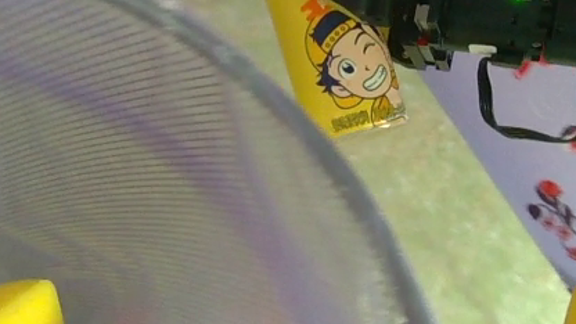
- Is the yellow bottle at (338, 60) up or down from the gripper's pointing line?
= down
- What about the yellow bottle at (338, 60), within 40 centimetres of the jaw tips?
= yes
